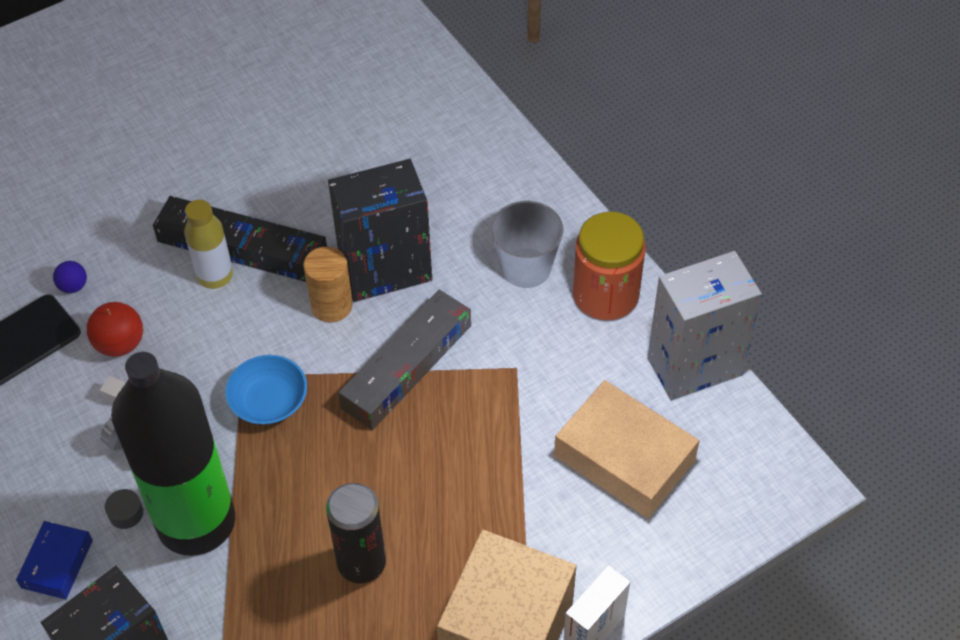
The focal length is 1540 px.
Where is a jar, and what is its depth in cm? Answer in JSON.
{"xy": [608, 265], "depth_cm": 174.7}
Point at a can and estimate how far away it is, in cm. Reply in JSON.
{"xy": [356, 532], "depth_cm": 154.1}
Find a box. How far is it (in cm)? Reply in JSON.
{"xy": [382, 228], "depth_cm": 175.9}
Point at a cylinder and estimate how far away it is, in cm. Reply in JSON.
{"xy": [328, 284], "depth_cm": 177.5}
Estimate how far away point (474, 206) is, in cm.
193.8
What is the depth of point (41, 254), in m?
1.90
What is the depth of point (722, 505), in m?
1.69
